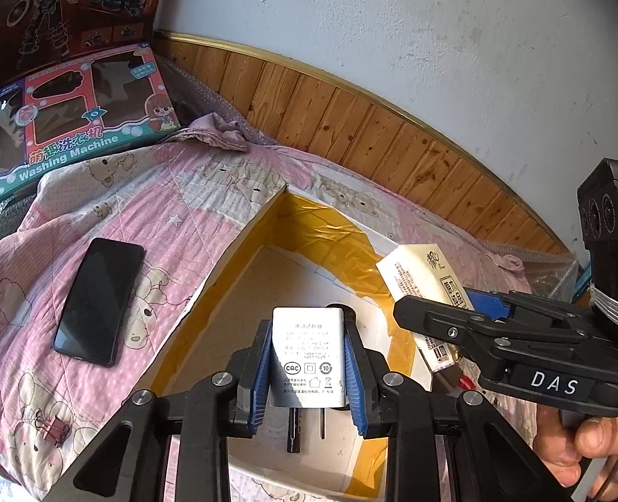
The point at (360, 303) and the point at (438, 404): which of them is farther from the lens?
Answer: The point at (360, 303).
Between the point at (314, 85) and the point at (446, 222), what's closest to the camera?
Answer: The point at (314, 85).
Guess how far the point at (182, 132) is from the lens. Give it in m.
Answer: 0.469 m.
